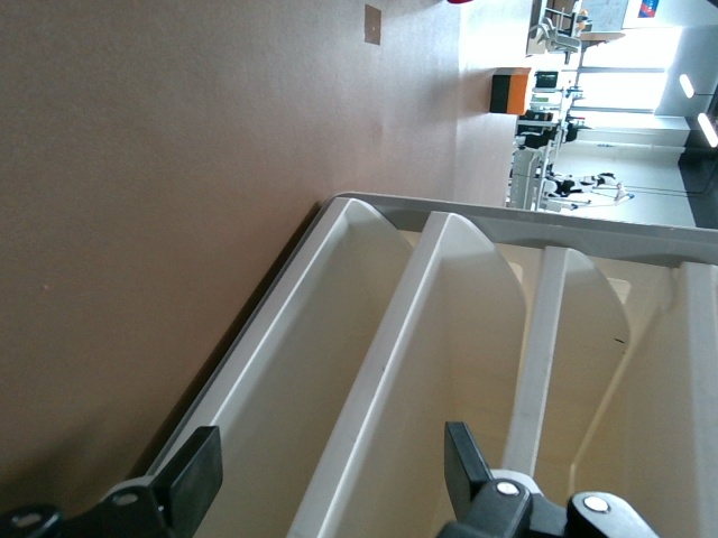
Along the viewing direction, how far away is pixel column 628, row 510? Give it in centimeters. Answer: Its depth is about 9.8 cm.
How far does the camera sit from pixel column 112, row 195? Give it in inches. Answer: The camera is 6.1 in from pixel column 112, row 195.
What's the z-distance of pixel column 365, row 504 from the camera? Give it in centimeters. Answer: That's 19.5 cm.
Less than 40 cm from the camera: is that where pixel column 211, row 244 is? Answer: Yes
